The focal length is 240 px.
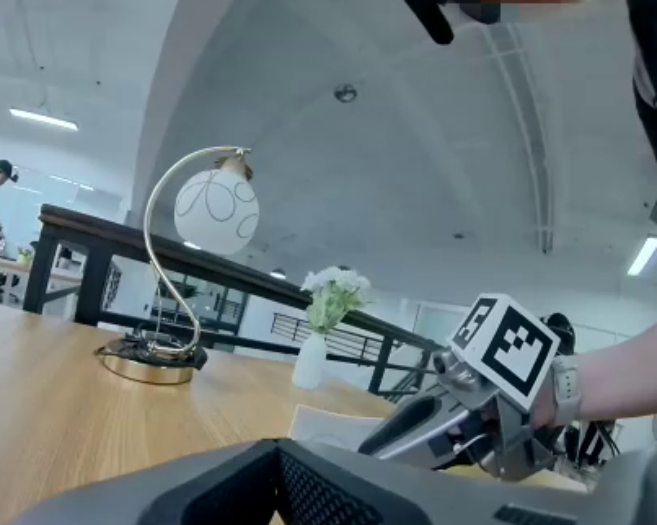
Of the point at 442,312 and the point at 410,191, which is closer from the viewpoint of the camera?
the point at 410,191

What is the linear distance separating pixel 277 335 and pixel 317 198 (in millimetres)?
4777

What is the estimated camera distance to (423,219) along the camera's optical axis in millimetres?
4487

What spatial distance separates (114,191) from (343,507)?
5661mm

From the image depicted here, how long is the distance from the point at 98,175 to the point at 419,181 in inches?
216.90

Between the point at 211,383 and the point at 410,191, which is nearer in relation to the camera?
the point at 211,383

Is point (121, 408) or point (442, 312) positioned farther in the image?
point (442, 312)

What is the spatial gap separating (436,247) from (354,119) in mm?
3181

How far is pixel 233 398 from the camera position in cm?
31.0

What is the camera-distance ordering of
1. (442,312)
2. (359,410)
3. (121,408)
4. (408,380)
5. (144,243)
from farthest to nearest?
(442,312) > (408,380) > (144,243) > (359,410) > (121,408)

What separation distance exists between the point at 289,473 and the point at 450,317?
22.962 feet

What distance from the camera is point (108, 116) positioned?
2879mm

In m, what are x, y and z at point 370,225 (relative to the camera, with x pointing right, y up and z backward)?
(0.844, 0.734, -5.069)

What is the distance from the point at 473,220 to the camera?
13.540ft

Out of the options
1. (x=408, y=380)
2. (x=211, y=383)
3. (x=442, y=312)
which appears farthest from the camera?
(x=442, y=312)

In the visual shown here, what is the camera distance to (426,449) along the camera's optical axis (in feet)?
0.56

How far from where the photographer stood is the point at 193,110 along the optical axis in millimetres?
2939

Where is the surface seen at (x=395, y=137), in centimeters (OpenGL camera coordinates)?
(86.9, 157.5, -311.2)

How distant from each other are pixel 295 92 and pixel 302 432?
332.0 cm

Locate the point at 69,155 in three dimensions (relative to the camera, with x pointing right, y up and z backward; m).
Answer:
(-4.386, 2.256, -2.872)

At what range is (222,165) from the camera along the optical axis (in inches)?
14.76

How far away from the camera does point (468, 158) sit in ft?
10.16

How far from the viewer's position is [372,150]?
338.1 centimetres
